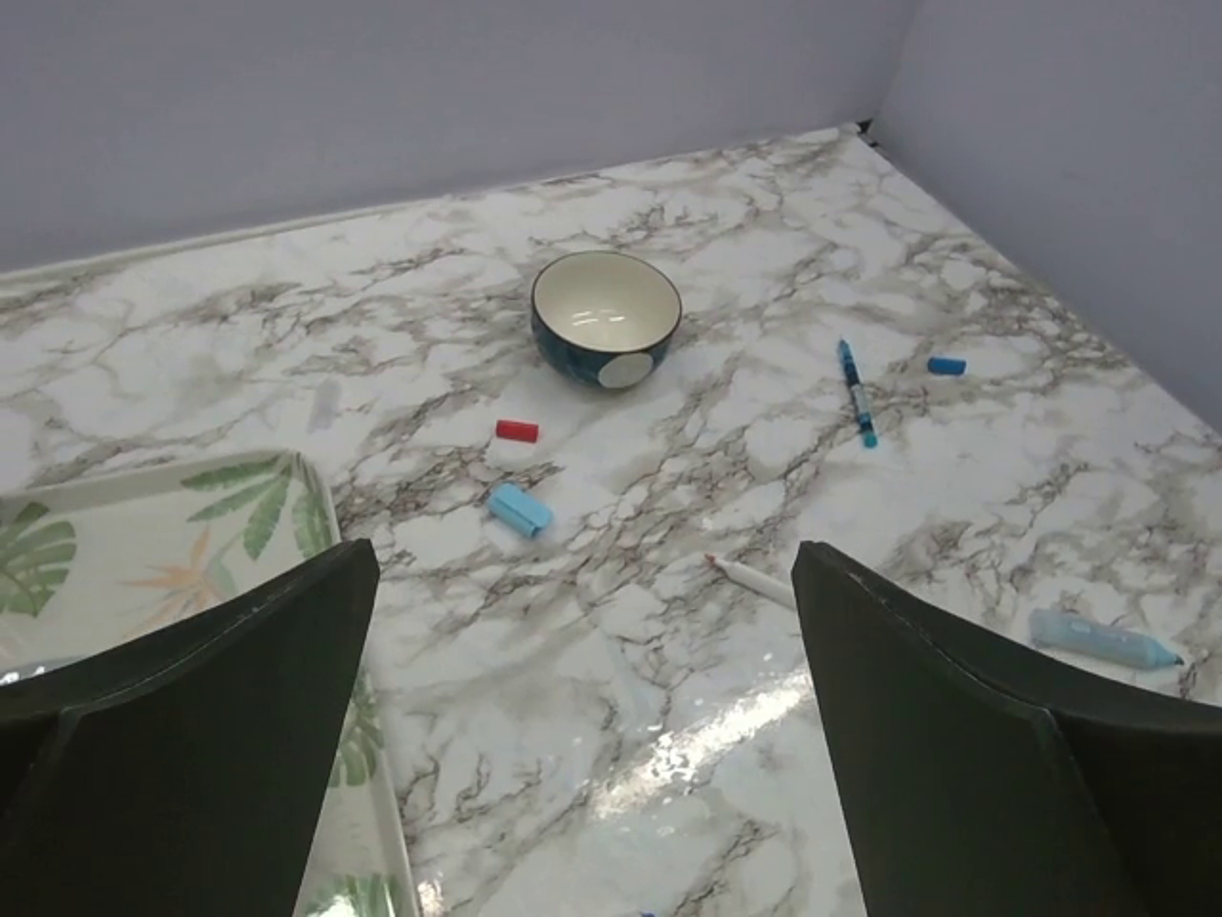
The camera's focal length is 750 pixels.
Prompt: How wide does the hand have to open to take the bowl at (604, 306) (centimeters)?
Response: around 10.7 cm

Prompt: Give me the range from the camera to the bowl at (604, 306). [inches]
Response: around 23.6 in

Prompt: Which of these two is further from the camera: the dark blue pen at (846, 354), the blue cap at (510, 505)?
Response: the dark blue pen

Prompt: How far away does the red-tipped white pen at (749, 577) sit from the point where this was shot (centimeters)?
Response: around 49.4 cm

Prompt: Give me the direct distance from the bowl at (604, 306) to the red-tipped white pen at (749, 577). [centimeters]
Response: around 24.7 cm

